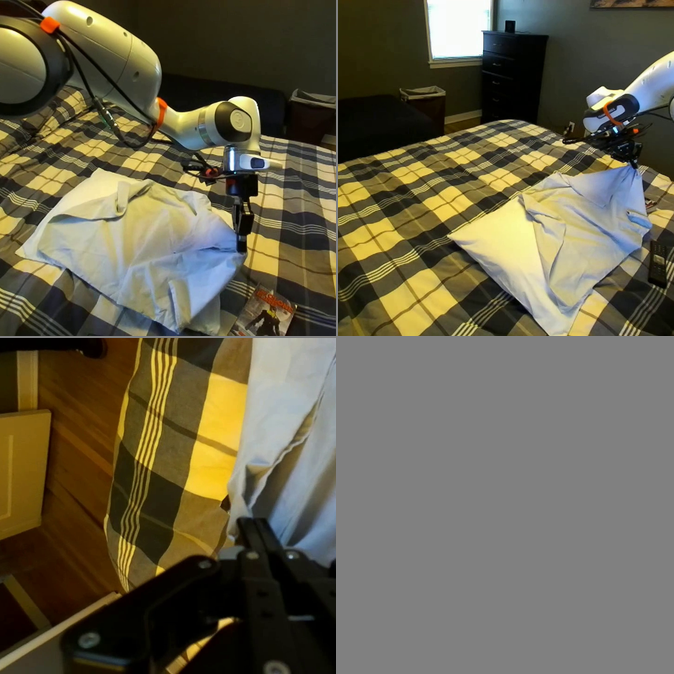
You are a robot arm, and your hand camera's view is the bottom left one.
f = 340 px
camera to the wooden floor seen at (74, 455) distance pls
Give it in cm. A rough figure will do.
approx. 196 cm
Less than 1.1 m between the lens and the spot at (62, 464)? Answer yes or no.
no
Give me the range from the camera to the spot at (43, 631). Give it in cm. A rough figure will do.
approx. 325 cm
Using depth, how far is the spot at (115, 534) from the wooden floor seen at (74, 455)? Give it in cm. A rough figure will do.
approx. 145 cm
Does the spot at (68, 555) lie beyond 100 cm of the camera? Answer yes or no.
yes
